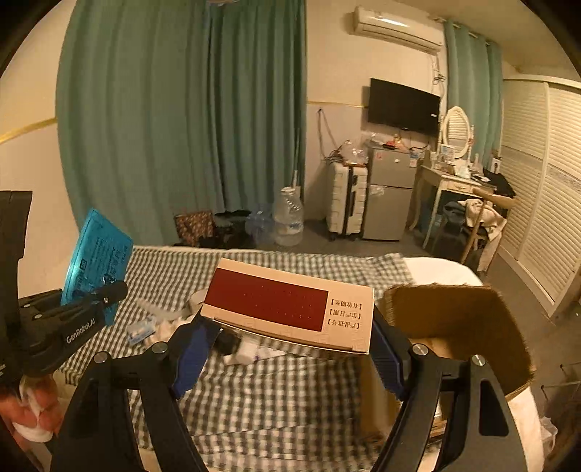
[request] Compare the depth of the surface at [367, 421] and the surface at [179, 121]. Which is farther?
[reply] the surface at [179, 121]
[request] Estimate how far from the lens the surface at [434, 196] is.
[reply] approximately 1.66 m
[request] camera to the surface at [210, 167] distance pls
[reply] approximately 2.01 m
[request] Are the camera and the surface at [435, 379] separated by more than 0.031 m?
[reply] yes
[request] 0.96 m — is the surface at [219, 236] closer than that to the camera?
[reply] no
